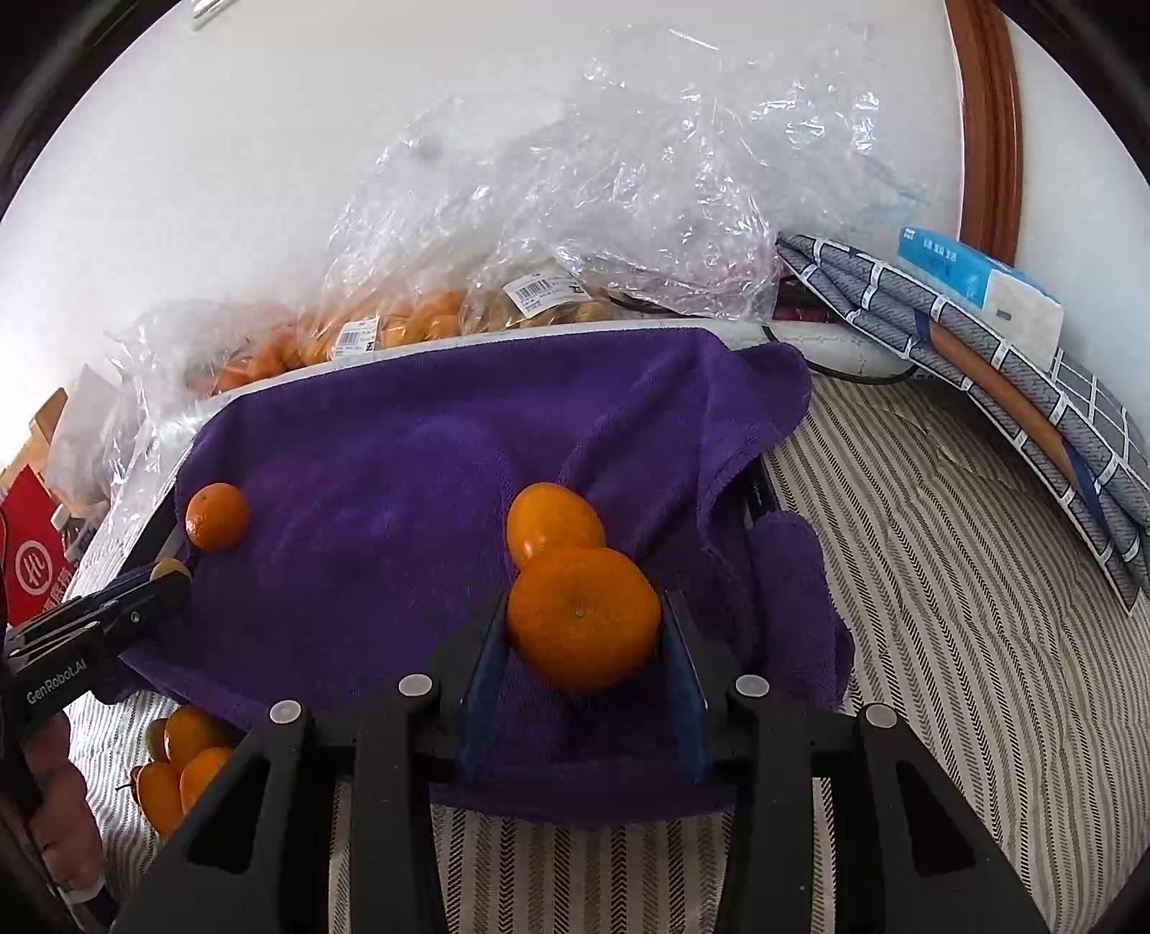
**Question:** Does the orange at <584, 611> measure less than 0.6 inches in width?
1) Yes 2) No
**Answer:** 2

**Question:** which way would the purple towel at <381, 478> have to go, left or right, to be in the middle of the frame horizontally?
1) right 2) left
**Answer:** 1

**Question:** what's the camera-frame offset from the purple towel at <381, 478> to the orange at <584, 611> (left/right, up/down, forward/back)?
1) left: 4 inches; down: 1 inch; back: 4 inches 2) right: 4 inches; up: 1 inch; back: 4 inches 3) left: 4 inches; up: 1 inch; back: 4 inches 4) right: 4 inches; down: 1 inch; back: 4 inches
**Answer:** 4

